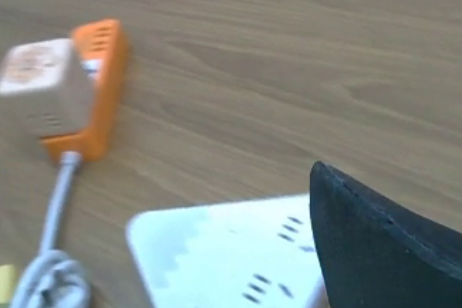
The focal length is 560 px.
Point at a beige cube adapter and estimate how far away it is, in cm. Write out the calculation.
Position in the image: (46, 84)
Edge pixels: (37, 43), (52, 134)
Span in pixels = √((52 − 37)² + (134 − 43)²) = 92 px
Actual span ≈ 7.3 cm
Depth = focal length × actual span / span in pixels = 560 × 7.3 / 92 = 44.4 cm
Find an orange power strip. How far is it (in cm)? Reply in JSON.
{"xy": [100, 40], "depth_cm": 53.7}
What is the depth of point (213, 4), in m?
0.57
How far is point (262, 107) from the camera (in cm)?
45.0
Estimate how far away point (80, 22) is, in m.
0.64
